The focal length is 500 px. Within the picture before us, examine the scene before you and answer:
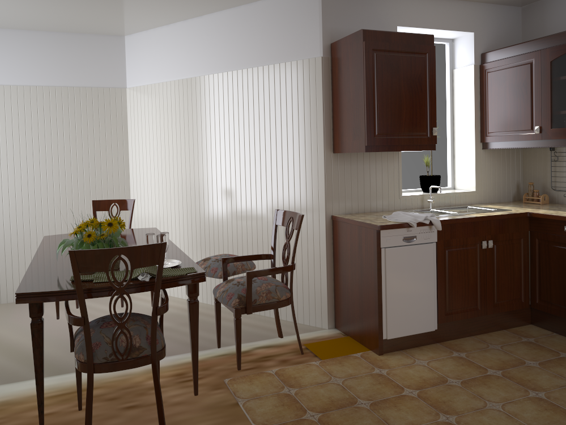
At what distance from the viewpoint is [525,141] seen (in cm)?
367

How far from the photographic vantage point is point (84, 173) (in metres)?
4.70

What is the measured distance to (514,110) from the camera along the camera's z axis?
371 centimetres

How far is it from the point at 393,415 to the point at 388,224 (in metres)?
1.08

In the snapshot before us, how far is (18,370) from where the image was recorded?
3.11 meters

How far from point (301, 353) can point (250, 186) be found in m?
1.61

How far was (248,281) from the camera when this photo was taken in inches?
98.0

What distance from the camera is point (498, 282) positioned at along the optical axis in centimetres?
348

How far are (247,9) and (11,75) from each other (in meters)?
2.26

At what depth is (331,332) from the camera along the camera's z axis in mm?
3626

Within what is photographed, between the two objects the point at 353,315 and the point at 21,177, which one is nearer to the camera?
the point at 353,315

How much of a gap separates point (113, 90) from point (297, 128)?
82.9 inches

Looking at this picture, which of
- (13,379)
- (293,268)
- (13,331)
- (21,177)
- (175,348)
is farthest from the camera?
(21,177)

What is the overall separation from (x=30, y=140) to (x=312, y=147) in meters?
2.67

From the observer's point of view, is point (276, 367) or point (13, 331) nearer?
point (276, 367)

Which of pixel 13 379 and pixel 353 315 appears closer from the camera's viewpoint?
pixel 13 379

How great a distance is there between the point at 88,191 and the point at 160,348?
10.3 feet

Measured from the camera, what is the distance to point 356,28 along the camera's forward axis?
3553mm

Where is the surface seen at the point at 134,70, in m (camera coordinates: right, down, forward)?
(-1.41, -1.35, 4.68)

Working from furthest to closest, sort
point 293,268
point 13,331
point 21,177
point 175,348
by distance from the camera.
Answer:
point 21,177
point 13,331
point 175,348
point 293,268

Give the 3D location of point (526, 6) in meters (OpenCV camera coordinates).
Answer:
(2.03, -1.71, 4.07)

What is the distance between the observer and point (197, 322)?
7.34 ft

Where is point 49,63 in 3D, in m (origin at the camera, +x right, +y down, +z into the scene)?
(-2.14, -1.36, 4.50)
